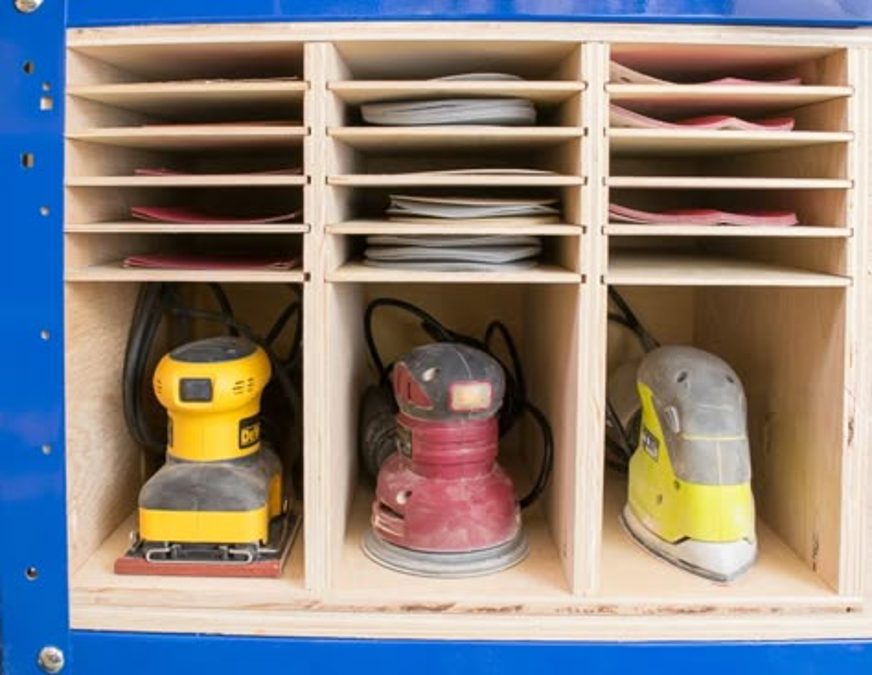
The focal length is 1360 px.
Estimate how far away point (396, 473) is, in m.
1.03
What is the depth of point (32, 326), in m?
0.95
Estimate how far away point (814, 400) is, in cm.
99.1
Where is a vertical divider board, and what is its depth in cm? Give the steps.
Pixel: (317, 326)
Edge pixels: (313, 43), (317, 587)
Size in pixels = √((317 - 313)² + (587 - 43)²) = 544 px
Physical size ≈ 38.1 cm
Depth = focal length · physical size / size in pixels = 1360 · 38.1 / 544 = 95.2 cm
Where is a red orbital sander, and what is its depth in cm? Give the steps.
Pixel: (446, 469)
Edge pixels: (446, 576), (447, 343)
Size in pixels = √((447 - 446)² + (576 - 343)²) = 233 px
Physical size ≈ 17.4 cm
Depth = focal length · physical size / size in pixels = 1360 · 17.4 / 233 = 101.6 cm
